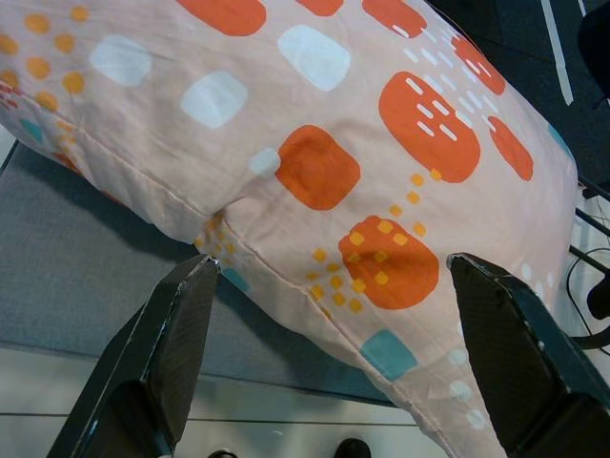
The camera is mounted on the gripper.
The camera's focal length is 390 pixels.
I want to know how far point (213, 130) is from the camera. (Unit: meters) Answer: ~0.278 meters
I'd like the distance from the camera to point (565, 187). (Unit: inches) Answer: ~14.8 inches
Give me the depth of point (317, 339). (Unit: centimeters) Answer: ~30.7 centimeters
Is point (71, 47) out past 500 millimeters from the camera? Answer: no
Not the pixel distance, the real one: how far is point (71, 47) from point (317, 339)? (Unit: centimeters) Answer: ~28.4 centimeters
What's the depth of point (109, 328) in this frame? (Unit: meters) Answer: ~0.338 meters
